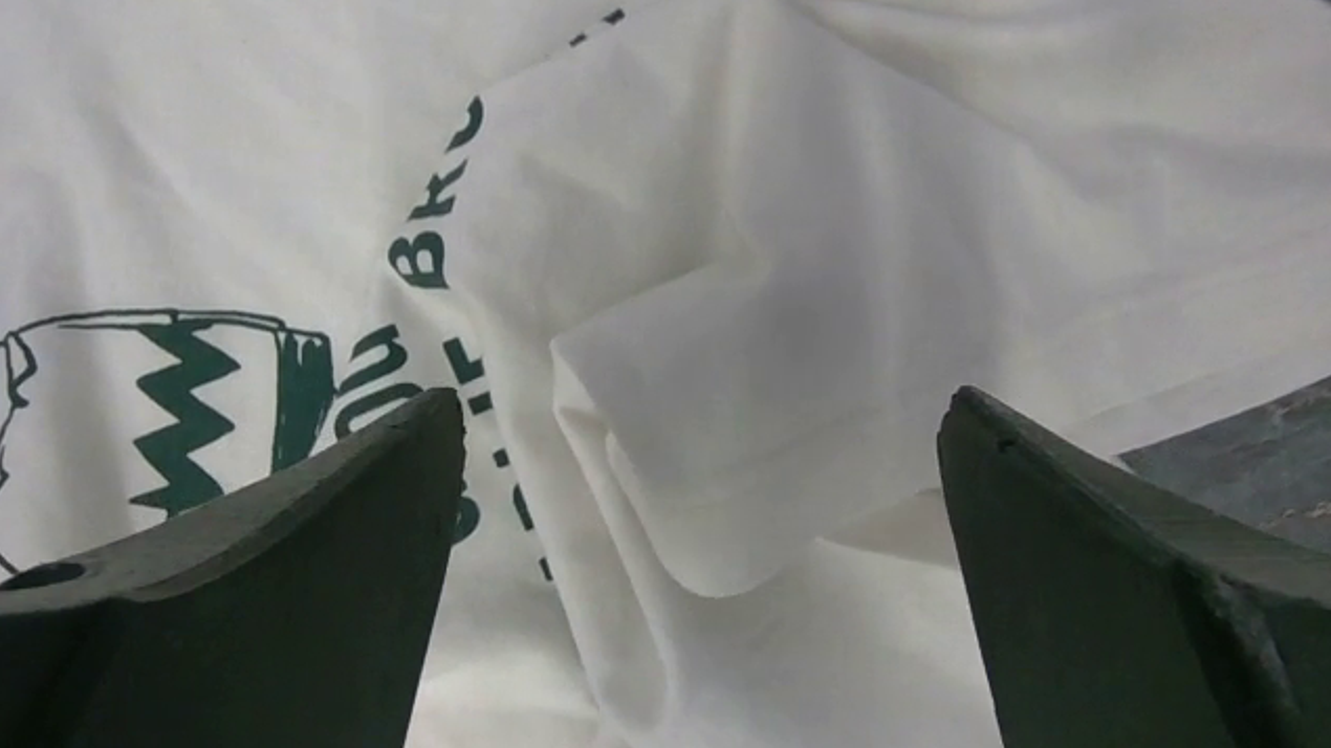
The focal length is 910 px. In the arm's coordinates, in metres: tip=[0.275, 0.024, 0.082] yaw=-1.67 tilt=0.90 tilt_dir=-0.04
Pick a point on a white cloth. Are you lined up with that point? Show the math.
White cloth: at (971, 137)
Spot straight below the gripper: (720, 381)
Offset right in the image ≈ 0.060 m
Offset up in the image ≈ 0.057 m
Image right, in the arm's axes = (cos(yaw), sin(yaw)) = (cos(-1.67), sin(-1.67)) = (-0.099, -0.995)
Image up, in the arm's axes = (-sin(yaw), cos(yaw)) = (0.995, -0.099)
Move = offset right * image right + offset up * image up = 0.060 * (-0.099, -0.995) + 0.057 * (0.995, -0.099) = (0.051, -0.065) m
Goal = tip + move = (0.275, 0.024) + (0.051, -0.065) = (0.326, -0.041) m
Distance to move = sqrt(0.051^2 + (-0.065)^2) = 0.083 m
Lined up (within 0.02 m)? 0.083 >= 0.02, so no
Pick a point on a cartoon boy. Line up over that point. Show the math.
Cartoon boy: at (32, 441)
Spot straight below the gripper: (720, 381)
Offset right in the image ≈ -0.184 m
Offset up in the image ≈ -0.019 m
Image right, in the arm's axes = (cos(yaw), sin(yaw)) = (cos(-1.67), sin(-1.67)) = (-0.099, -0.995)
Image up, in the arm's axes = (-sin(yaw), cos(yaw)) = (0.995, -0.099)
Move = offset right * image right + offset up * image up = -0.184 * (-0.099, -0.995) + (-0.019) * (0.995, -0.099) = (-0.001, 0.185) m
Goal = tip + move = (0.275, 0.024) + (-0.001, 0.185) = (0.274, 0.209) m
Distance to move = sqrt((-0.001)^2 + 0.185^2) = 0.185 m
Lined up already (within 0.02 m)? 0.185 >= 0.02, so no
